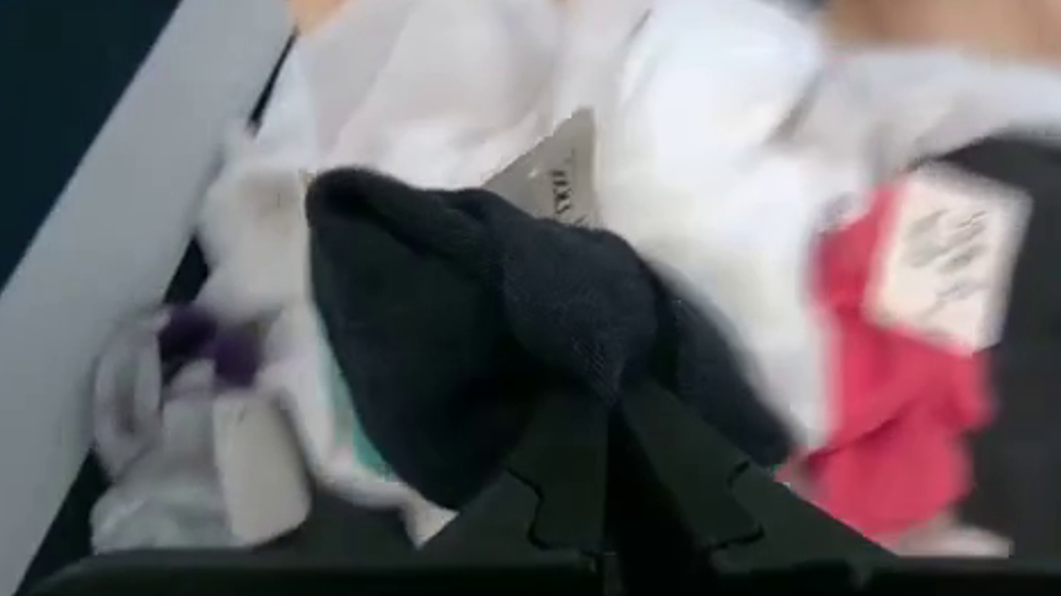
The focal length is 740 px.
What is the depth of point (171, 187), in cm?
27.0
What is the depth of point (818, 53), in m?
0.29
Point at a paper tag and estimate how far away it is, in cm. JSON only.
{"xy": [936, 296], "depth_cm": 22.2}
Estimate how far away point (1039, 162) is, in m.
0.26
